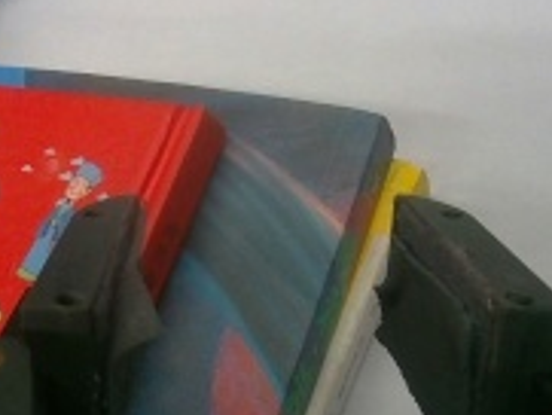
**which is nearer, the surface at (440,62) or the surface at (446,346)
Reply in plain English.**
The surface at (446,346).

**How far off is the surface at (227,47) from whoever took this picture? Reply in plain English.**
Somewhere near 22.9 centimetres.

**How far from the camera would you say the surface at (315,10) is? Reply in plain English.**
Somewhere near 22.3 centimetres.

